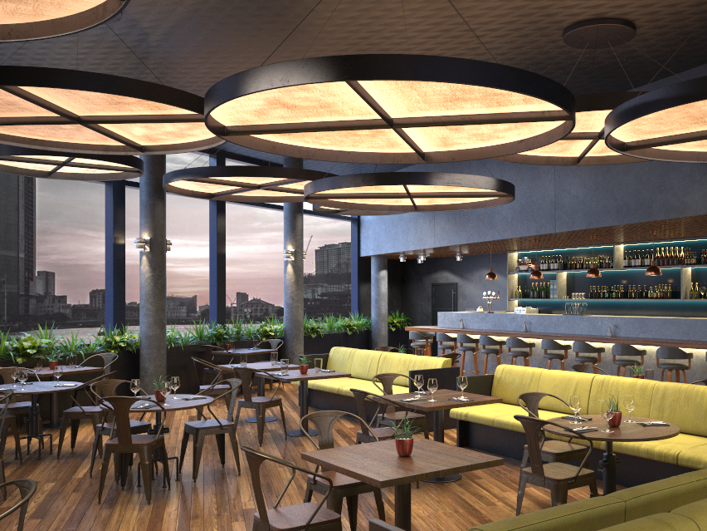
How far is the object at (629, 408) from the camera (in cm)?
569.7
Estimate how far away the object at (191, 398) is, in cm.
707.2
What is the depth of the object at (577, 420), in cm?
582.2
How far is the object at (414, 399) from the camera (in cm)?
690.4
